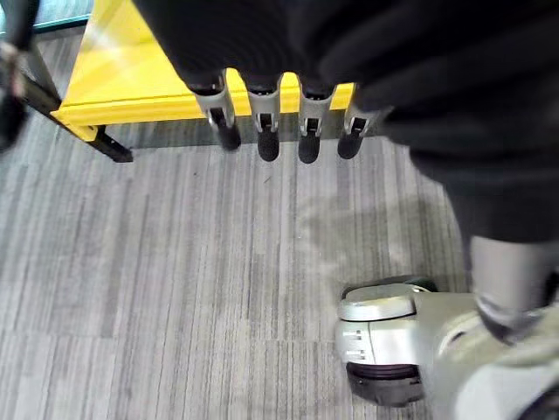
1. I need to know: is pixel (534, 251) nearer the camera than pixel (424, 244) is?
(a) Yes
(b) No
a
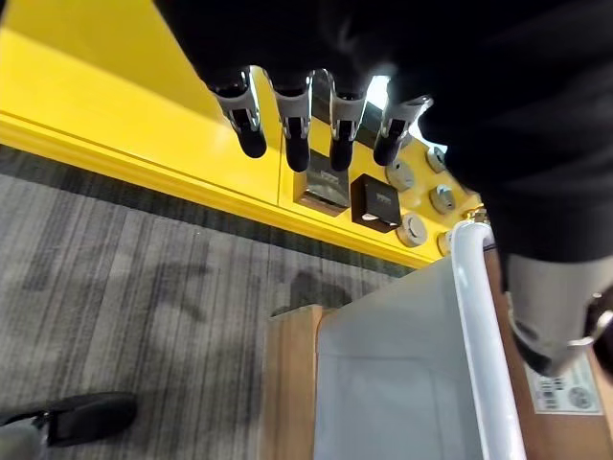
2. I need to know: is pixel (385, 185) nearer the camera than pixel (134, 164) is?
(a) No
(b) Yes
a
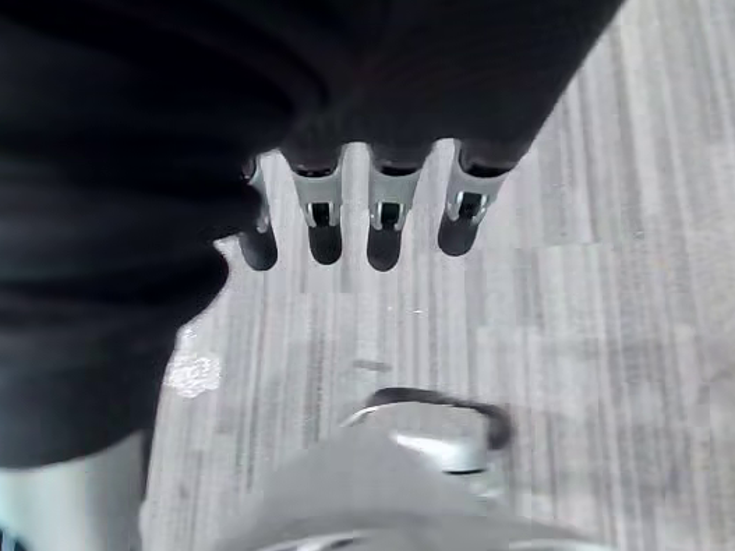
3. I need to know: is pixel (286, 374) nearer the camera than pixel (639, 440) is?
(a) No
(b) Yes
a
